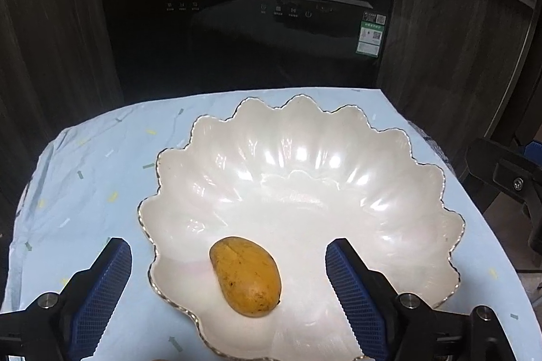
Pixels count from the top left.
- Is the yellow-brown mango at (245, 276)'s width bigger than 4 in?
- no
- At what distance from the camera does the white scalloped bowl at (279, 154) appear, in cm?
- ~32.5 cm
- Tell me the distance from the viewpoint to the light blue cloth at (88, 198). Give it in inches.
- ~12.2 in
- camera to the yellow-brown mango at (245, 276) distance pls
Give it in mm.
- ~206 mm
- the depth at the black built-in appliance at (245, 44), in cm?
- ~54.0 cm
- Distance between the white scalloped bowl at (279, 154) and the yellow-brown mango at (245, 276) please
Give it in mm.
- ~159 mm
